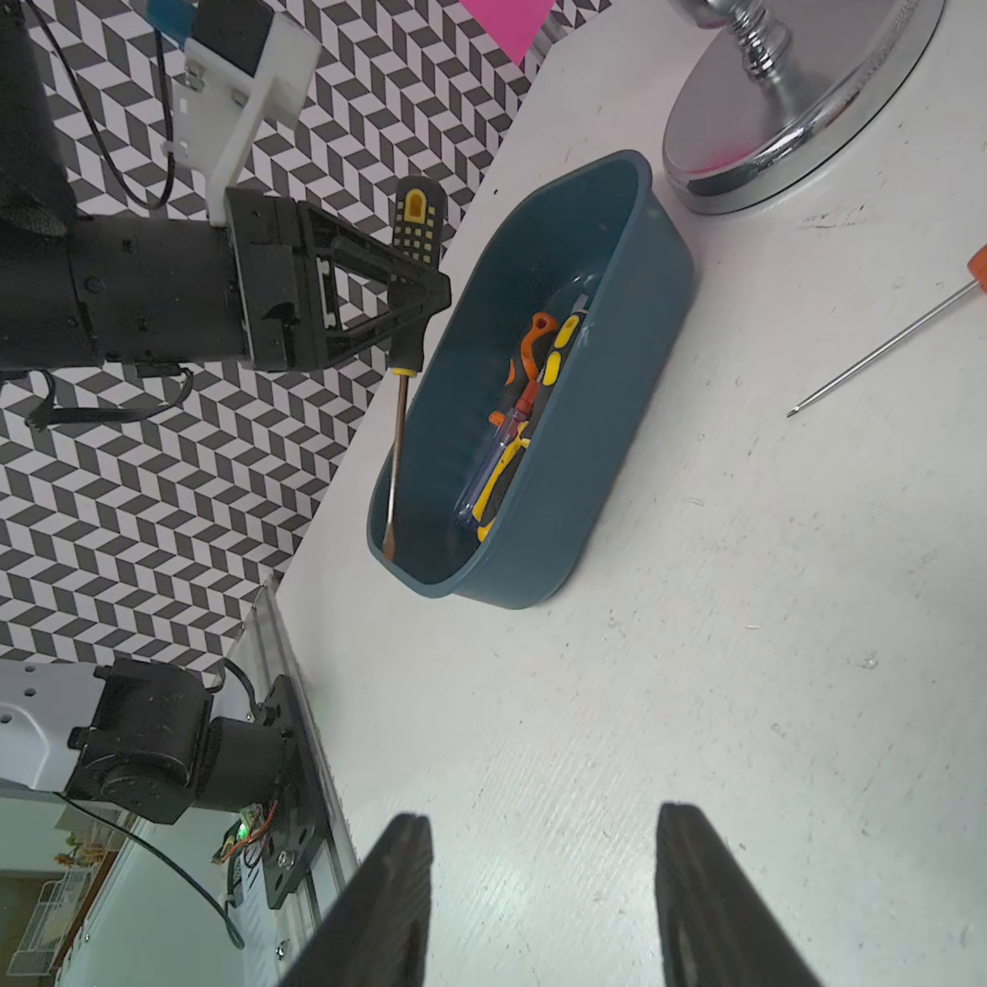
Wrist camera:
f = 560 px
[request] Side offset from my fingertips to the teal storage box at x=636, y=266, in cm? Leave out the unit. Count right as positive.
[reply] 6.0
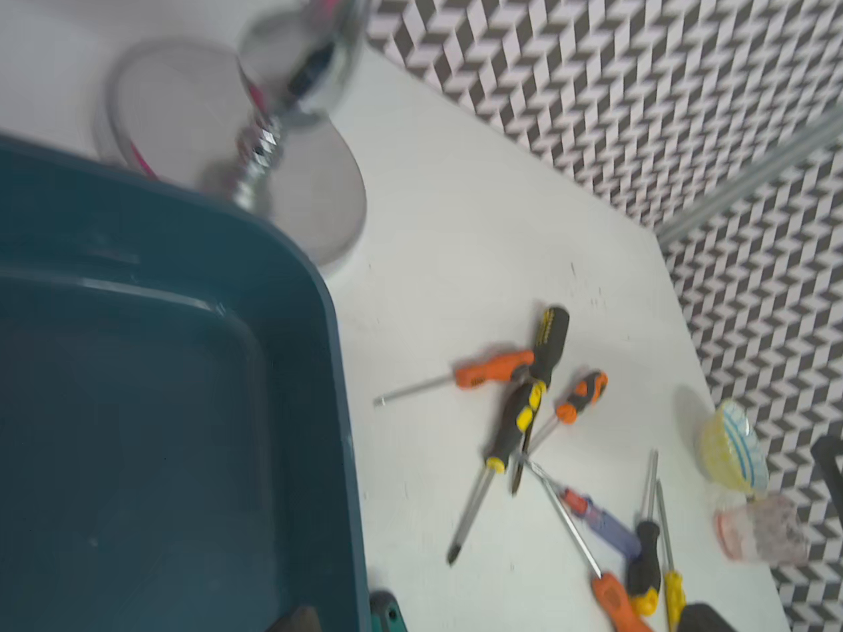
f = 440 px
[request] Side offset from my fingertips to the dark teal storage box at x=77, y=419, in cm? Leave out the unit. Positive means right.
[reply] -17.1
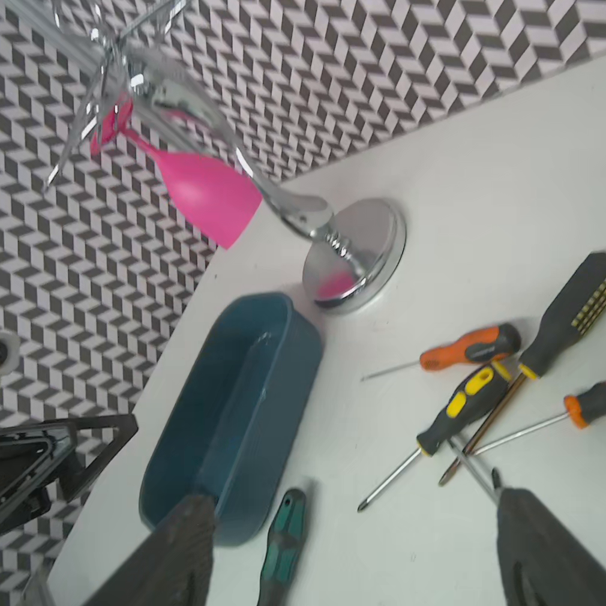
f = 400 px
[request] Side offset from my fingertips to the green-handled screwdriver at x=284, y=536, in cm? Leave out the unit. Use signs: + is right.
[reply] -3.7
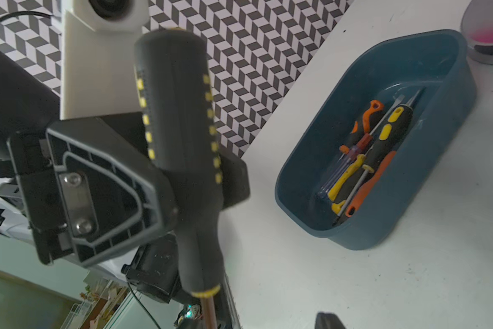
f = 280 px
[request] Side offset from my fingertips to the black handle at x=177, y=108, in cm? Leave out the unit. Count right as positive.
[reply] -1.9
